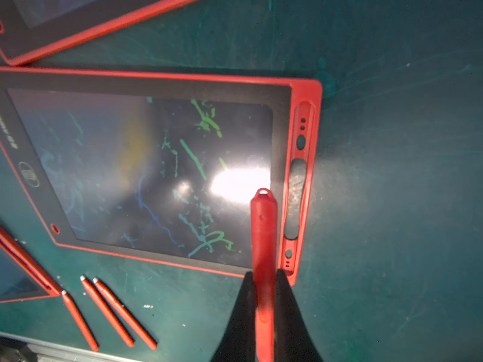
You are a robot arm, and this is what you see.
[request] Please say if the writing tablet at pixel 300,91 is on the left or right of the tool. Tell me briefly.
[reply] I'm going with right.
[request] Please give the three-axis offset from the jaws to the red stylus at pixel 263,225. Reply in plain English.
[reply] 0 centimeters right, 3 centimeters up and 0 centimeters forward in the hand's frame.
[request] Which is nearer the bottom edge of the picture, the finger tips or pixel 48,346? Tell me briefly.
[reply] Pixel 48,346 is closer to the bottom edge than the finger tips.
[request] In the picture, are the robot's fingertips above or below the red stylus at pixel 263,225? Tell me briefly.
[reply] In the picture, the robot's fingertips are below the red stylus at pixel 263,225.
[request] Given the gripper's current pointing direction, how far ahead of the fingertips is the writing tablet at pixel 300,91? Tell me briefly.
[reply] About 5 centimeters.
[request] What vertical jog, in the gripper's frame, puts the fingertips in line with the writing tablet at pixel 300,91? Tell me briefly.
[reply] I'd say 7 centimeters up.
